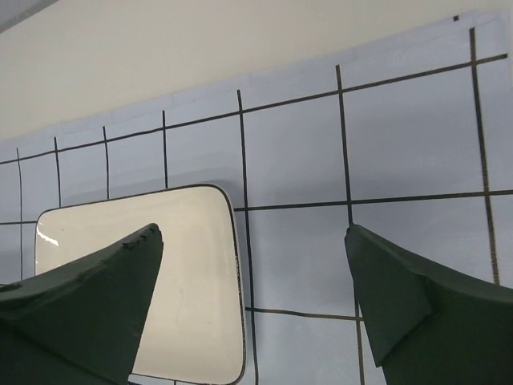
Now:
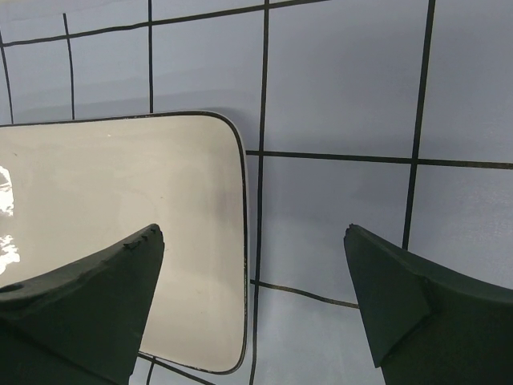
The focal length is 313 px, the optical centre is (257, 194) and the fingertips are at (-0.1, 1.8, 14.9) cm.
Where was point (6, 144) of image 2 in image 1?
[56, 222]
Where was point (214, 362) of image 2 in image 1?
[222, 377]
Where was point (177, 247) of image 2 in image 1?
[189, 288]
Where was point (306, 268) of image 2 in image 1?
[289, 292]
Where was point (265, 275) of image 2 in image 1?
[258, 302]
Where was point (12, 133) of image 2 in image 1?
[61, 213]
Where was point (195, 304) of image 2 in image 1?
[206, 334]
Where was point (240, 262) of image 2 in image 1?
[235, 289]
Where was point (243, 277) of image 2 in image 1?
[238, 302]
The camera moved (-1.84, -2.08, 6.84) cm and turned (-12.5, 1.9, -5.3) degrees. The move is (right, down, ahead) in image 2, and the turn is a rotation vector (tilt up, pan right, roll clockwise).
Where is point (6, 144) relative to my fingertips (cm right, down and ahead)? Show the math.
Match in image 1: (56, 222)
Lens distortion: small
Corrected for the turn = (56, 222) rotated by (12.5, -1.9, 5.3) degrees = (40, 133)
Disparity in x = 40 - 6 = 34 px
Pixels from centre = 40 - 257 = -217 px
Depth = (focal length × move right - pixels from centre × move ahead) / disparity = (313 × (-1.84) - (-217) × 6.84) / 34 = (-575.92 - (-1484.28)) / 34 = 908.36 / 34 = 26.7 cm
Right of the camera ≈ -21.7 cm
Down from the camera ≈ -4.3 cm
From the fingertips = (right, down, depth) - fingertips = (-21.7, -4.3, 26.7) - (-0.1, 1.8, 14.9) = (-21.6, -6.1, 11.8) cm
Between the fingers? no
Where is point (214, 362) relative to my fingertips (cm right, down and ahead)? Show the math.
Match in image 1: (222, 377)
Lens distortion: small
Corrected for the turn = (222, 377) rotated by (12.5, -1.9, 5.3) degrees = (203, 291)
Disparity in y = 291 - 362 = -71 px
Pixels from centre = 291 - 194 = 97 px
Depth = (focal length × move down - pixels from centre × move ahead) / disparity = (313 × (-2.08) - 97 × 6.84) / (-71) = (-651.04 - 663.48) / (-71) = -1314.52 / (-71) = 18.5 cm
Right of the camera = (x - centre x) × depth / focal length = (214 - 257) × 18.5 / 313 = -2.5 cm
Down from the camera = (y - centre y) × depth / focal length = (362 - 194) × 18.5 / 313 = 9.9 cm
From the fingertips = (right, down, depth) - fingertips = (-2.5, 9.9, 18.5) - (-0.1, 1.8, 14.9) = (-2.4, 8.1, 3.6) cm
Between the fingers? no
